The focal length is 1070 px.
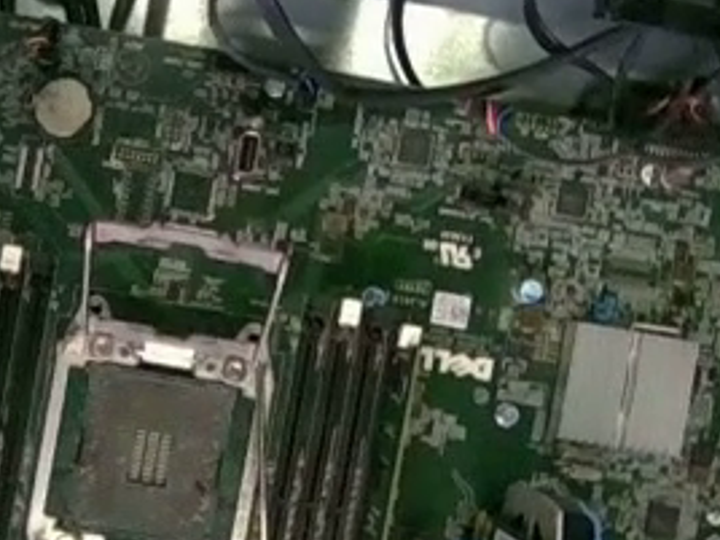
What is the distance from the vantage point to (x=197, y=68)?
1.216 feet

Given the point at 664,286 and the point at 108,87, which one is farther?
the point at 664,286

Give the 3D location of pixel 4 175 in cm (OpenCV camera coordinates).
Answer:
(-12.3, -3.3, 35.7)

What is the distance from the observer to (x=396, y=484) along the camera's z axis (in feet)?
1.242

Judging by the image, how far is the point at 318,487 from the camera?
1.217 feet

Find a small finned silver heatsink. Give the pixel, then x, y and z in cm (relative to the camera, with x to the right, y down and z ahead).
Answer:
(632,385), at (9.3, 4.0, 38.5)

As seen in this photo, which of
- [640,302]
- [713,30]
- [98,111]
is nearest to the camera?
[713,30]

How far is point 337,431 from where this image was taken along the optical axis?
37.1 centimetres

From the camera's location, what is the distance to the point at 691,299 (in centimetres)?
39.8

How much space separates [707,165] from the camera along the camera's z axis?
400 millimetres

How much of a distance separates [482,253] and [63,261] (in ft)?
0.482

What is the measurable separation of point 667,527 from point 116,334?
206 mm

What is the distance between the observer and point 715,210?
401 millimetres

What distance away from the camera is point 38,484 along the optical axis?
0.355 meters

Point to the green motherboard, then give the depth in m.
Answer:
(466, 259), 0.385 m

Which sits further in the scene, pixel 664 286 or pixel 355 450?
pixel 664 286

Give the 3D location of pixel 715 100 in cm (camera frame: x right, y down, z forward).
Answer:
(12.2, -5.9, 39.5)

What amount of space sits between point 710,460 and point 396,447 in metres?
0.112

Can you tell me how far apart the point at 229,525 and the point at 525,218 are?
0.490ft
